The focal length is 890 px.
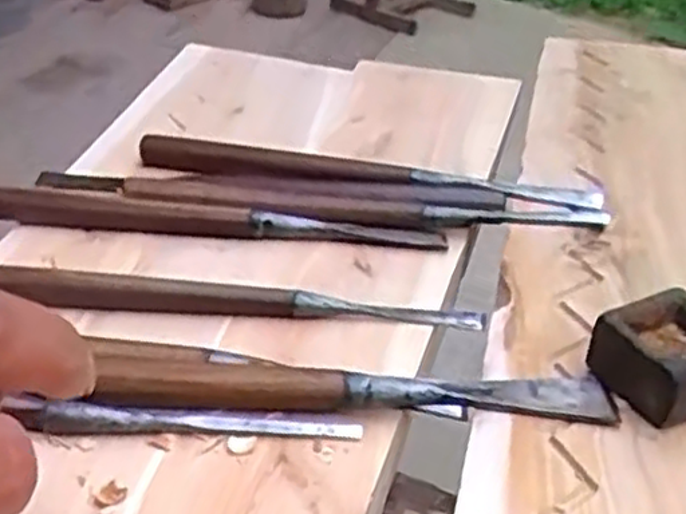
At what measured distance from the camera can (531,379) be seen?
36.2 cm

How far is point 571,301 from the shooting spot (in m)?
0.42

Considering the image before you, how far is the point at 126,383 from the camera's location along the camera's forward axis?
0.34 meters

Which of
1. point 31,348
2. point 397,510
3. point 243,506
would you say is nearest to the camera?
point 31,348

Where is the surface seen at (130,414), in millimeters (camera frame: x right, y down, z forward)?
(-82, 61, 340)

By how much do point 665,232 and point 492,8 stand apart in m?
2.15

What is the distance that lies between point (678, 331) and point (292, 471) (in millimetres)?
169

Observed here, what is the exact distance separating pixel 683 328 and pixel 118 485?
0.766ft

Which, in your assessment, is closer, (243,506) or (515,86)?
(243,506)

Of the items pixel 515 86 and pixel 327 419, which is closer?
pixel 327 419

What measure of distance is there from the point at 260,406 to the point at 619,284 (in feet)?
0.63

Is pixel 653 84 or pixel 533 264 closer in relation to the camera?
pixel 533 264

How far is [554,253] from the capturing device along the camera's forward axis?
44.7cm

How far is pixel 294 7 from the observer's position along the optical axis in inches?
100.40

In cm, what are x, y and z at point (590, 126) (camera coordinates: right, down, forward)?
(15.6, -8.2, 56.8)

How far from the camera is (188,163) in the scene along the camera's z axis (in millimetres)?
517

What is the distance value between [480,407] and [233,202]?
18.3 cm

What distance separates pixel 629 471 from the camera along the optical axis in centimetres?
32.7

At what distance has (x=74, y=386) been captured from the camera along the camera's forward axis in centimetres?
20.5

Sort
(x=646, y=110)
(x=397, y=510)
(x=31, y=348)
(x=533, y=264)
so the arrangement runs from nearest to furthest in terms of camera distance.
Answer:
1. (x=31, y=348)
2. (x=397, y=510)
3. (x=533, y=264)
4. (x=646, y=110)

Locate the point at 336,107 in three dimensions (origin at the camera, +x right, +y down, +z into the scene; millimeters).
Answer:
(-5, -113, 675)

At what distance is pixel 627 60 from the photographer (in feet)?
2.13

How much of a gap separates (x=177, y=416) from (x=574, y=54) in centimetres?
44.6
